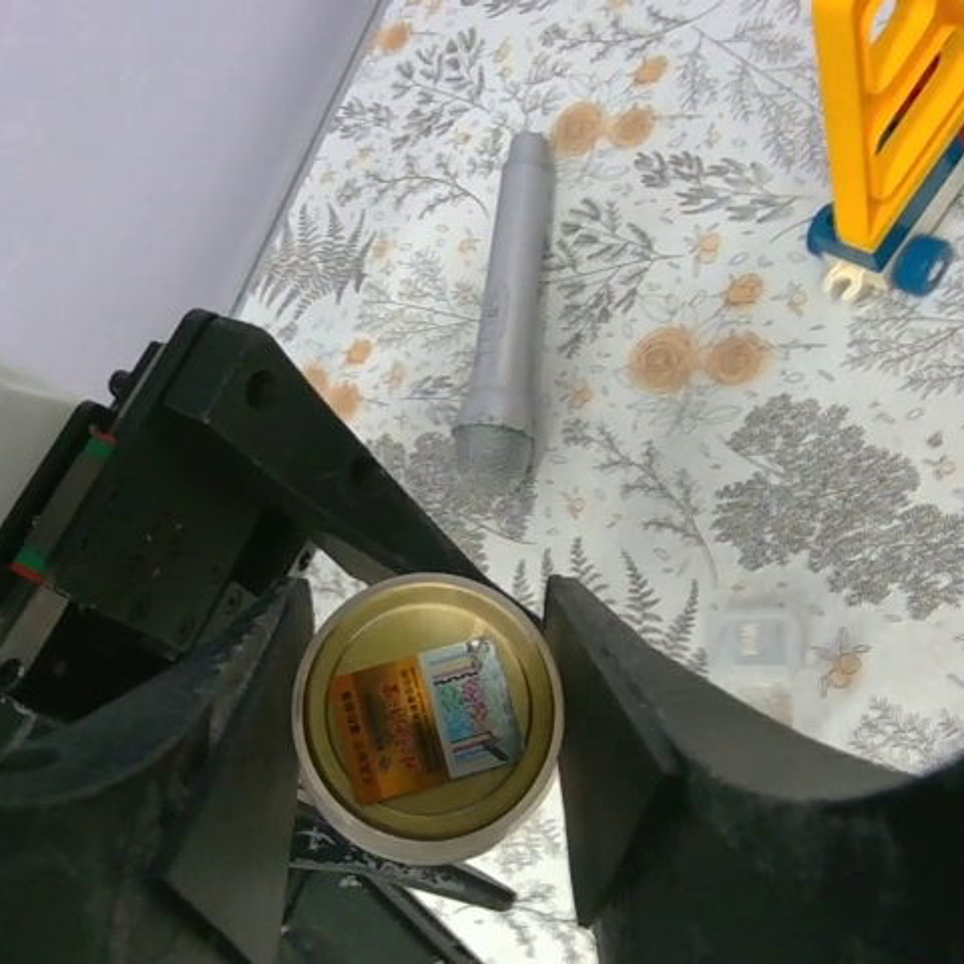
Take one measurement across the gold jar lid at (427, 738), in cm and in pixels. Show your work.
Real size ≈ 4.0 cm
Edge pixels: (427, 575), (427, 862)
Apparent size = 862 − 575 = 287 px
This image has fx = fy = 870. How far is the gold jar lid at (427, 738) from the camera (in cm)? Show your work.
Depth = focal length × real size / apparent size = 870 × 4.0 / 287 = 12.1 cm
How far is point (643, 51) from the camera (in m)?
0.55
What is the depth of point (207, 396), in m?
0.16
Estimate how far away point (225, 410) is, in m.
0.16
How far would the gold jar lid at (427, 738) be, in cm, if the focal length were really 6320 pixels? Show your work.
Depth = focal length × real size / apparent size = 6320 × 4.0 / 287 = 88.1 cm
